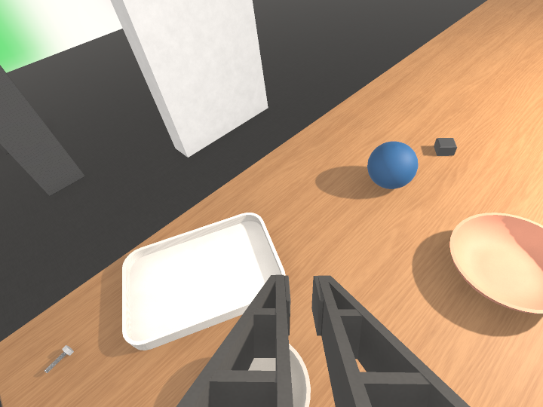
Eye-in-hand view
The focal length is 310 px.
Operator: Depth to the bowl @ (501, 259), please. [mm] Digits only.
Robot: 303
Operator: Depth to the bolt @ (65, 352), please. [mm] Digits only.
Robot: 290
Operator: Depth to the block @ (445, 147), please. [mm] Digits only.
Robot: 403
Operator: Depth to the tray @ (195, 280), please. [mm] Digits only.
Robot: 331
Operator: Depth to pixel (246, 114), please. [mm] Digits only.
Robot: 2150
Operator: Depth to pixel (200, 209), please. [mm] Digits only.
Robot: 404
Operator: whats closer to the camera the ball @ (392, 165) or pixel (425, 60)
Robot: ball @ (392, 165)
Operator: Find the depth of pixel (23, 304). [mm] Digits only.
Robot: 1409
